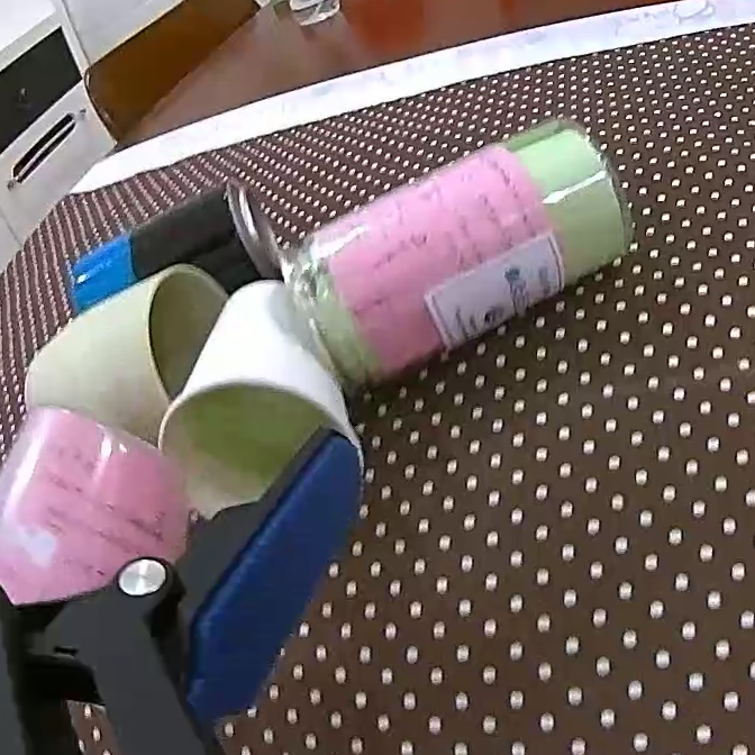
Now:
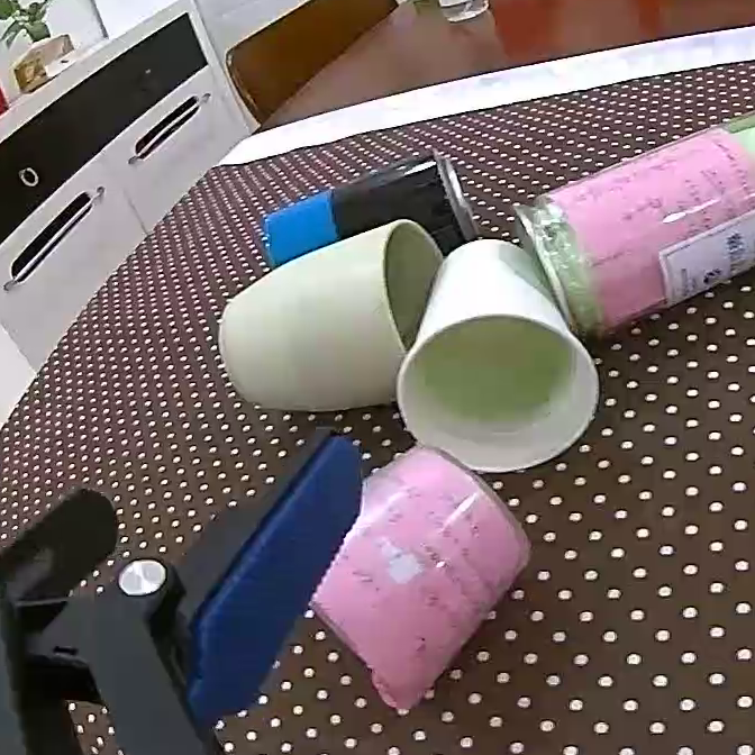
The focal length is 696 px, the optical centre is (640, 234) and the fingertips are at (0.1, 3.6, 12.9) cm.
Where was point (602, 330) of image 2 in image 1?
[378, 380]
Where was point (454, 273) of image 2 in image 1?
[218, 325]
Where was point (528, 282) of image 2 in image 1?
[290, 335]
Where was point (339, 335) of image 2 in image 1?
[115, 396]
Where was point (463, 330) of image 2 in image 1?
[212, 394]
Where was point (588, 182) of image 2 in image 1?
[354, 216]
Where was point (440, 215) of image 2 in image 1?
[231, 252]
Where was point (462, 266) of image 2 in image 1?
[226, 318]
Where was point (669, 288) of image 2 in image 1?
[443, 332]
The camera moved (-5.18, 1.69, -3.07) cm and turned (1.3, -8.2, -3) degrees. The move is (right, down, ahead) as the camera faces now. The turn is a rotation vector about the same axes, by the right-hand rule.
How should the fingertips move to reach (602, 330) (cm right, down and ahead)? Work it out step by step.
Match in image 1: (378, 380)
Lens distortion: too large to triangulate
Estimated depth ≈ 29.5 cm
Right of the camera = (x - centre x) × depth / focal length = (602 - 640) × 29.5 / 696 = -1.6 cm
Down from the camera = (y - centre y) × depth / focal length = (330 - 234) × 29.5 / 696 = 4.1 cm
Offset = (right, down, depth) - fingertips = (-1.6, 4.1, 29.5) - (0.1, 3.6, 12.9) = (-1.7, 0.5, 16.6) cm
Between the fingers? no
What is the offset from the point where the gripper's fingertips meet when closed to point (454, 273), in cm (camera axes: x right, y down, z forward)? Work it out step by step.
Match in image 1: (218, 325)
Lens distortion: too large to triangulate
Estimated depth ≈ 28.2 cm
Right of the camera ≈ -7.7 cm
Down from the camera ≈ 1.6 cm
Offset = (right, down, depth) - fingertips = (-7.7, 1.6, 28.2) - (0.1, 3.6, 12.9) = (-7.8, -2.0, 15.3) cm
Between the fingers? no
